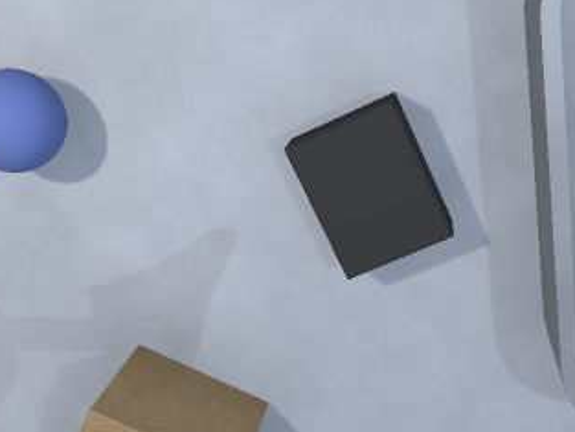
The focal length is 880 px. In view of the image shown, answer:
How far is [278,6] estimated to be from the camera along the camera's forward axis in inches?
14.51

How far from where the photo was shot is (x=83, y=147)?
39.9 cm

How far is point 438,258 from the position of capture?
15.25 inches

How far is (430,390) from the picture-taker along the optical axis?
15.97 inches

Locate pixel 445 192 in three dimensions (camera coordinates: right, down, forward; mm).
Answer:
(69, -10, 379)

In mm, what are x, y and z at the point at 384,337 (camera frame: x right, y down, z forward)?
(45, 56, 402)

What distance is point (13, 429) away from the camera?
0.446m

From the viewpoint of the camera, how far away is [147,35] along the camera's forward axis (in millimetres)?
381

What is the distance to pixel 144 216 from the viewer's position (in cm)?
40.4

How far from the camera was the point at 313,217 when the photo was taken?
391 mm
